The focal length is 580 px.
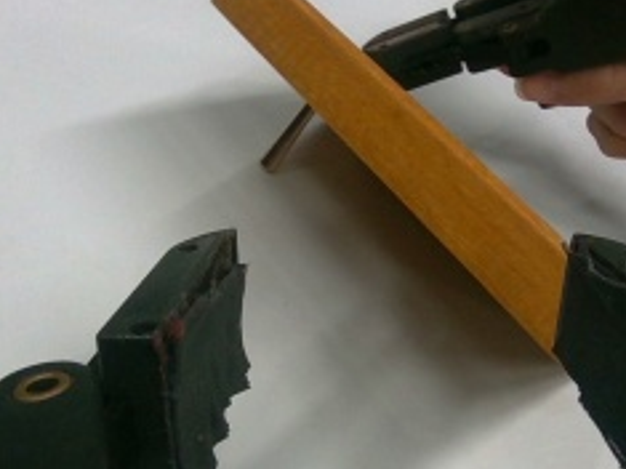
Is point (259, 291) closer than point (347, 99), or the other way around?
point (347, 99)

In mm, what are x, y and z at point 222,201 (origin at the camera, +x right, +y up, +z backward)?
(-35, 13, -232)

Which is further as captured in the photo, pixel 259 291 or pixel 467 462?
pixel 259 291

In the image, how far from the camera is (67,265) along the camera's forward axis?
0.636 ft

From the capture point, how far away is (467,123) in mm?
320

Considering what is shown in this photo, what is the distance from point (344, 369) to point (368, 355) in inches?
0.45

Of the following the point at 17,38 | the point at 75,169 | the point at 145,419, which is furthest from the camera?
the point at 17,38

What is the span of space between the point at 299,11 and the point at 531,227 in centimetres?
10.5

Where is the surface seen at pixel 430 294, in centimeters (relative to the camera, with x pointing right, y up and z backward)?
(4.7, -2.4, -22.9)

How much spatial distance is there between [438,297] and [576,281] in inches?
5.40

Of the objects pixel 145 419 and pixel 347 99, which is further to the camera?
pixel 347 99

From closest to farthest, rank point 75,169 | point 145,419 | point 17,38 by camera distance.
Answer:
point 145,419
point 75,169
point 17,38

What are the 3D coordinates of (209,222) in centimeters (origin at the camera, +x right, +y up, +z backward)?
(-3.9, 0.4, -22.2)

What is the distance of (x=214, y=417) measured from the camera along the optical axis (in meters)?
0.088

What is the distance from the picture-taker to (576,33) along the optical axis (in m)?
0.205

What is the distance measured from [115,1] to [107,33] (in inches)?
1.14

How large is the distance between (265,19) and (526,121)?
7.84 inches

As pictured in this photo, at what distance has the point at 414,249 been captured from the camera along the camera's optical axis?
244mm

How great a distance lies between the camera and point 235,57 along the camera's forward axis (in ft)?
0.972

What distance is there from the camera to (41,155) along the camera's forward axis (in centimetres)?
22.1

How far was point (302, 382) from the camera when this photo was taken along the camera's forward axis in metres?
0.189

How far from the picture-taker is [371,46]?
0.255 meters

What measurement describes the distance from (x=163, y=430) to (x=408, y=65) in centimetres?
20.9
